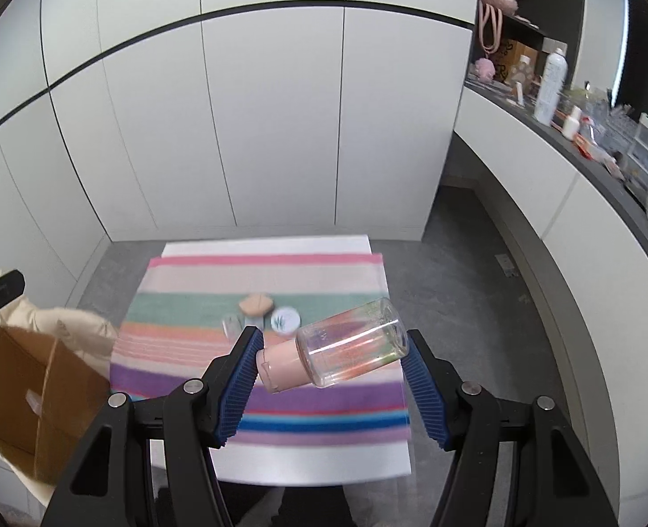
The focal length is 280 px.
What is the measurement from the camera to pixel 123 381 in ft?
1.321

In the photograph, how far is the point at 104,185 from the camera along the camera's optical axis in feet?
3.332

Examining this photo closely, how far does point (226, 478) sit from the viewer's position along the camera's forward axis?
317 millimetres

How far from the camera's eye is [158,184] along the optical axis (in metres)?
1.046

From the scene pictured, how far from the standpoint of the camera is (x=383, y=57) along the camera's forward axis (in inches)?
27.13

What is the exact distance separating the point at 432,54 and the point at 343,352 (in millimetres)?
975

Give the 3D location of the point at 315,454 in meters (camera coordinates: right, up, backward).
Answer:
(-0.014, -0.299, -0.356)

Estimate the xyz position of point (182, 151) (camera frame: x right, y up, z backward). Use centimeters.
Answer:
(-57.0, 44.9, -93.8)

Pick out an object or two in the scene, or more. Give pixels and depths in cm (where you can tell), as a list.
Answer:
- open cardboard box (28, 392)
- tin (284, 319): 50.4 cm
- pink cap (286, 365): 10.1 cm
- sponge (256, 305): 50.7 cm
- dark counter (572, 153)

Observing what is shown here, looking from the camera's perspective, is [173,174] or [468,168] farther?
[468,168]

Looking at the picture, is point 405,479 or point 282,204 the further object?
point 282,204

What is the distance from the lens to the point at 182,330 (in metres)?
0.492

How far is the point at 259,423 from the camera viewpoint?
387mm

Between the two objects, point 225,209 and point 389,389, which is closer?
point 389,389

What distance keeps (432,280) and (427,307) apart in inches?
5.89

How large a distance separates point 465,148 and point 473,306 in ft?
3.405

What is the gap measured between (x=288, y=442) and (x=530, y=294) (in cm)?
130.6

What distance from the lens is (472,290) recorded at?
110.8cm
